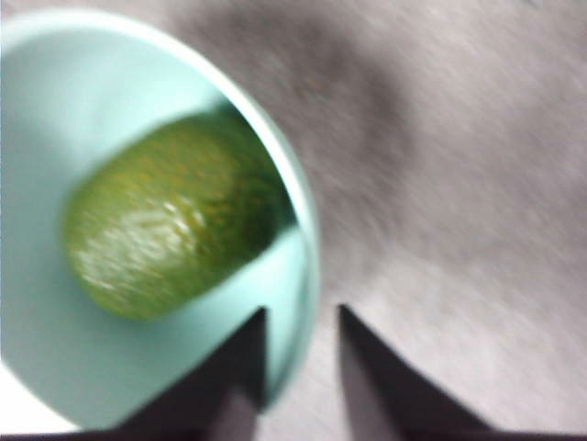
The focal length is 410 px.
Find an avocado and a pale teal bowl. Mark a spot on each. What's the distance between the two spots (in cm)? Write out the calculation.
Avocado: at (190, 202), depth ≈ 9.9 cm
Pale teal bowl: at (93, 78), depth ≈ 11.8 cm
Gap across the image ≈ 4.8 cm
Depth gap = 11.8 − 9.9 = 1.9 cm
Total distance = √(gap across the image² + depth gap²) = √(4.8² + 1.9²) = 5.2 cm
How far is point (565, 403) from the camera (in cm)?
13.5
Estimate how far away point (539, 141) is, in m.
0.12
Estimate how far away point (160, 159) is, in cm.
10.1
